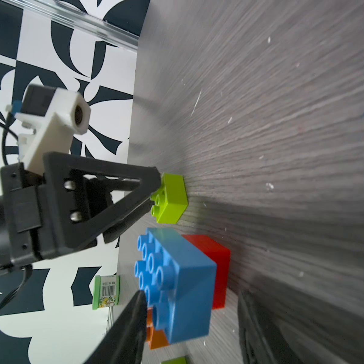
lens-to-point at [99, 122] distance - 64.1cm
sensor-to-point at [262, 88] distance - 10.0cm
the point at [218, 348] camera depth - 11.7cm
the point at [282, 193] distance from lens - 8.3cm
